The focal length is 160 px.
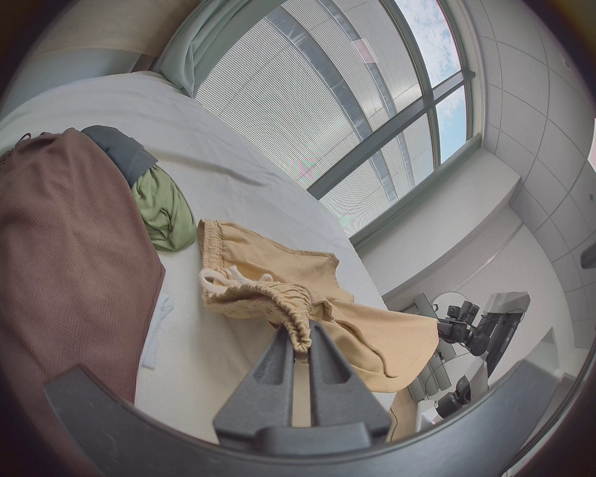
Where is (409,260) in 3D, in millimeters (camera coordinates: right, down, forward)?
(1392, 269, 1742)

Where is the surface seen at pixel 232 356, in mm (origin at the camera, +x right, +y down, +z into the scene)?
(-87, 156, 173)

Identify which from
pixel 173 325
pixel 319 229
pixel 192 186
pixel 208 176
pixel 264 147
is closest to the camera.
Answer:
pixel 173 325

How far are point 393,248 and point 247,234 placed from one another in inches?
82.22

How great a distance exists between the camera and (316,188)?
4.987 ft

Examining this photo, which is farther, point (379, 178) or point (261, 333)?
point (379, 178)

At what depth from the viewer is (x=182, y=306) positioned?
0.17 m

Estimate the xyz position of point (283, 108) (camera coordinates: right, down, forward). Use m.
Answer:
(-0.101, -0.906, 0.926)

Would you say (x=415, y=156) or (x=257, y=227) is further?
(x=415, y=156)

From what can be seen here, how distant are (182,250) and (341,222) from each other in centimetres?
189.8

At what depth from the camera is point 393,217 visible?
191.6 centimetres

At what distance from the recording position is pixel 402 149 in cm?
140.1

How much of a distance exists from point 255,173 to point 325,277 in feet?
1.62

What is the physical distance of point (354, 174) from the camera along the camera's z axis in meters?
1.49

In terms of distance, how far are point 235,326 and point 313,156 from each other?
4.592 ft

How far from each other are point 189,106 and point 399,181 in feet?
6.95

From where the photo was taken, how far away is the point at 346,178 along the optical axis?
1.50 m

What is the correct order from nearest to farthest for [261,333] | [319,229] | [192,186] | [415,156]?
[261,333] < [192,186] < [319,229] < [415,156]

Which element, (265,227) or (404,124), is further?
(404,124)

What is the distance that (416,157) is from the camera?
1.51m

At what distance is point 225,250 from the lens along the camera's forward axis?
23.4 centimetres

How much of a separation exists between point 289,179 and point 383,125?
1.10 m

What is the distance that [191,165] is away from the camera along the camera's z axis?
0.33m
